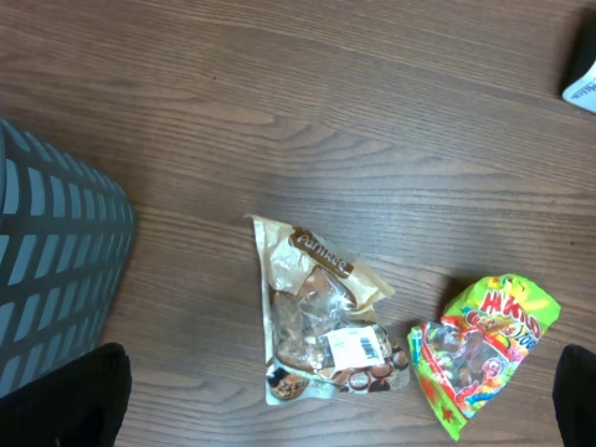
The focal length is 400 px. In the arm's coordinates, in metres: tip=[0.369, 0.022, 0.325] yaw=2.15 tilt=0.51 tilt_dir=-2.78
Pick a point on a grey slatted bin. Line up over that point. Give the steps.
Grey slatted bin: at (35, 215)
Where the gripper would land: (298, 270)
Offset right in the image ≈ -0.143 m
Offset up in the image ≈ 0.040 m
Image right, in the arm's axes = (cos(yaw), sin(yaw)) = (cos(2.15), sin(2.15)) = (-0.547, 0.837)
Image up, in the arm's axes = (-sin(yaw), cos(yaw)) = (-0.837, -0.547)
Move = offset right × image right + offset up × image up = -0.143 × (-0.547, 0.837) + 0.040 × (-0.837, -0.547) = (0.045, -0.142) m
New position = tip + move = (0.369, 0.022) + (0.045, -0.142) = (0.414, -0.120) m
Distance to move = √(0.045² + (-0.142)²) = 0.149 m
Lined up already (within 0.02 m)? 0.149 ≥ 0.02, so no
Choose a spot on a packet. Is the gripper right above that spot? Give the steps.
Packet: at (468, 349)
Where the gripper would land: (298, 270)
Offset right in the image ≈ 0.169 m
Offset up in the image ≈ -0.077 m
Image right, in the arm's axes = (cos(yaw), sin(yaw)) = (cos(2.15), sin(2.15)) = (-0.547, 0.837)
Image up, in the arm's axes = (-sin(yaw), cos(yaw)) = (-0.837, -0.547)
Move = offset right × image right + offset up × image up = 0.169 × (-0.547, 0.837) + (-0.077) × (-0.837, -0.547) = (-0.028, 0.184) m
New position = tip + move = (0.369, 0.022) + (-0.028, 0.184) = (0.341, 0.206) m
Distance to move = √((-0.028)² + 0.184²) = 0.186 m
Lined up (within 0.02 m)? 0.186 ≥ 0.02, so no
